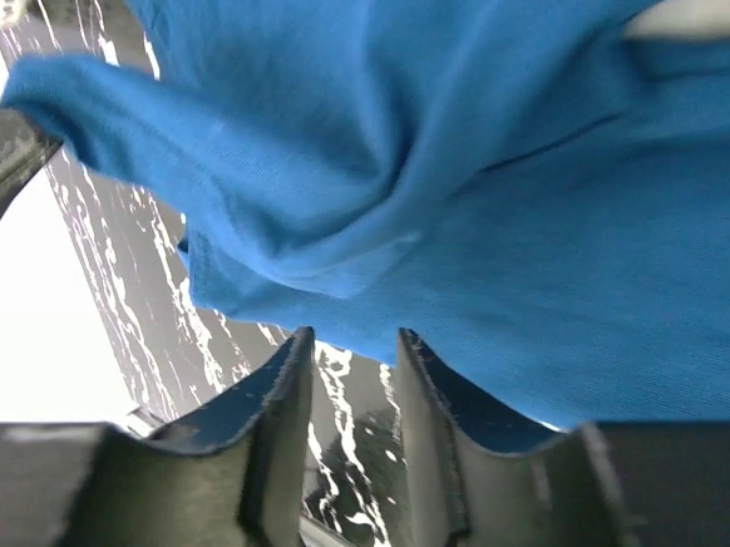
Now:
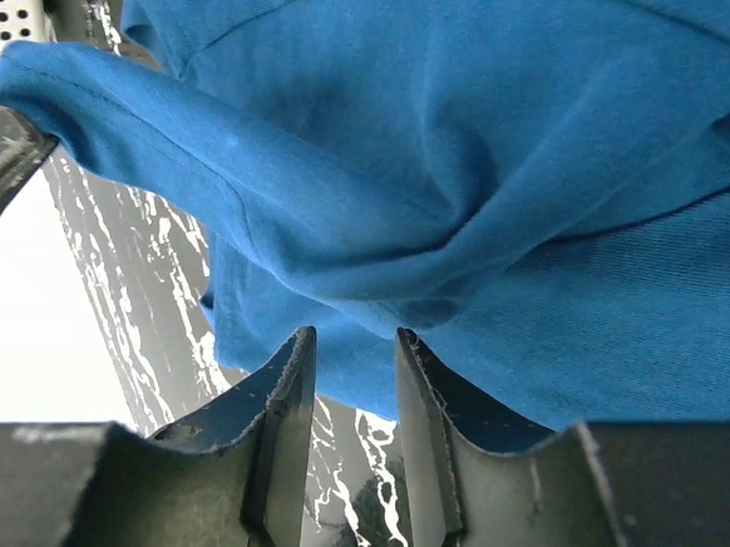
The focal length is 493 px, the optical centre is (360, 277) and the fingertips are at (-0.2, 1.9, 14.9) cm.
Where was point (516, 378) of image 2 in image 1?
[443, 301]
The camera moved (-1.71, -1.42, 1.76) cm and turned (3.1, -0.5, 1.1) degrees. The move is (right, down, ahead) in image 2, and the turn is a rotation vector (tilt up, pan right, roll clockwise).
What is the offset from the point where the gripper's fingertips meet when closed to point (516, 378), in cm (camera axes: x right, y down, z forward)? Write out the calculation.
Match in image 1: (443, 301)
Lens distortion: small
Without the rotation = (443, 301) rotated by (-3.1, 0.5, -1.1) degrees = (448, 326)
Shift in x = 448 − 516 = -68 px
Pixels from centre = 448 − 360 = 88 px
Depth = (focal length × move right − pixels from centre × move ahead) ÷ shift = (493 × (-1.71) − 88 × 1.76) ÷ (-68) = (-843.03 − 154.88) ÷ (-68) = -997.91 ÷ (-68) = 14.7 cm
Right of the camera = (x − centre x) × depth ÷ focal length = (516 − 360) × 14.7 ÷ 493 = 4.7 cm
Down from the camera = (y − centre y) × depth ÷ focal length = (378 − 277) × 14.7 ÷ 493 = 3.0 cm
From the fingertips = (right, down, depth) − fingertips = (4.7, 3.0, 14.7) − (-0.2, 1.9, 14.9) = (4.9, 1.1, -0.2) cm
Would closing now pinch that exact spot? maybe
